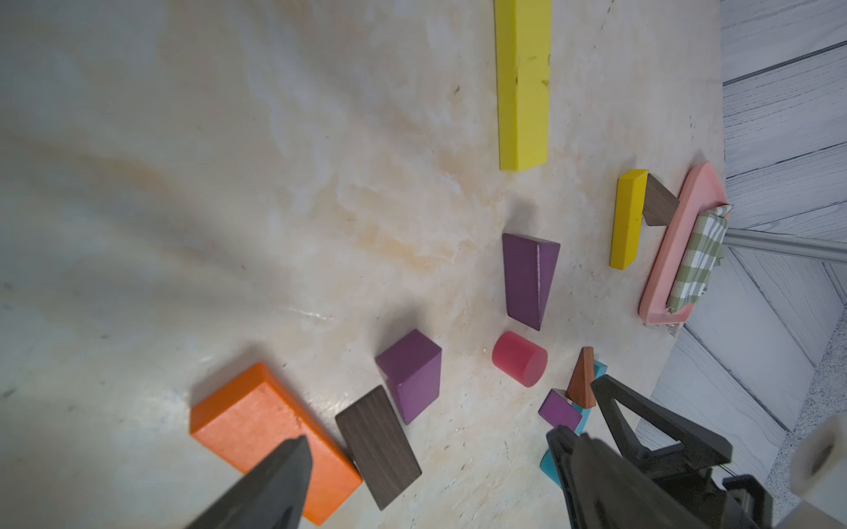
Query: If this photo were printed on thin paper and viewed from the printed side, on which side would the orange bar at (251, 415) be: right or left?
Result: left
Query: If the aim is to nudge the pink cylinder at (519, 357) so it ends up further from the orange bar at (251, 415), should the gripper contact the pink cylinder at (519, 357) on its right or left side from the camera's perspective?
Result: left
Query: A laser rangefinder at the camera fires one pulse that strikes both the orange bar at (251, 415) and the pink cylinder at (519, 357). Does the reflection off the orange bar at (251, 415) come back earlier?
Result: yes
